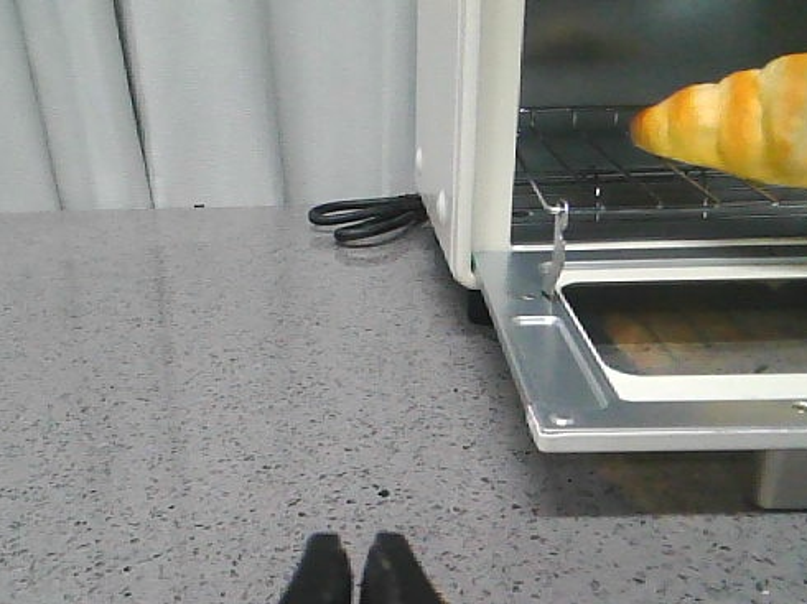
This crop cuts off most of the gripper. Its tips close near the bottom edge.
- How far does the hand need to go straight ahead to be even with the bread in mm? Answer in JSON.
- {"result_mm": 243}
- The bread, left or right of the fingertips, and how much in mm? Answer in JSON. Use signs: + is right.
- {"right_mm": 180}
- Please report the distance between the fingertips and the oven. Use mm. Answer in JSON.
- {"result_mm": 281}
